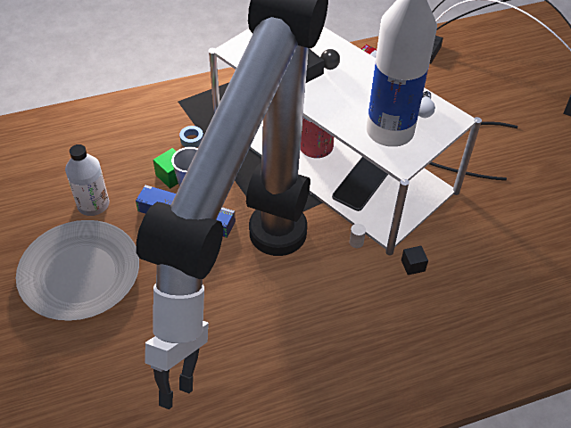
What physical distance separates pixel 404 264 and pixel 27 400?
0.708 metres

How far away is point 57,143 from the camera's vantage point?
1599mm

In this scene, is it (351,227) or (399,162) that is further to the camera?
(351,227)

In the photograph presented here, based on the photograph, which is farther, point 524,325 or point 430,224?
point 430,224

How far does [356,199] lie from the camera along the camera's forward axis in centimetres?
149.2

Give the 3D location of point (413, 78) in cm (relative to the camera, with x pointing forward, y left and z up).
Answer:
(120.1, -20.7, 22.0)

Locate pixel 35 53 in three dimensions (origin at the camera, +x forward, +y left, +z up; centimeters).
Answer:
(272.7, 91.7, 59.0)

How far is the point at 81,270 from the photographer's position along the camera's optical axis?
4.558 ft

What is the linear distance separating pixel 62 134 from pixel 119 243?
0.348 m

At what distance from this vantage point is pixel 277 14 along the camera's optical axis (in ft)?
3.433

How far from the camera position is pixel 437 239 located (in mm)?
1454

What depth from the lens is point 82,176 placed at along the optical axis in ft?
4.560

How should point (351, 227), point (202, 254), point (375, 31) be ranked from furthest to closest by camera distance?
point (375, 31) → point (351, 227) → point (202, 254)

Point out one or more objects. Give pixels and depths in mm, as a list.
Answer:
- cube (414,259): 1378 mm
- cylinder (357,235): 1407 mm

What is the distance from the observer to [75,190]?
4.662ft

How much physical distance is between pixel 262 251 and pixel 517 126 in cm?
65.7

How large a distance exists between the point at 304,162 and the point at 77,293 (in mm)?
532

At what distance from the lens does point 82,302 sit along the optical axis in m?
1.345
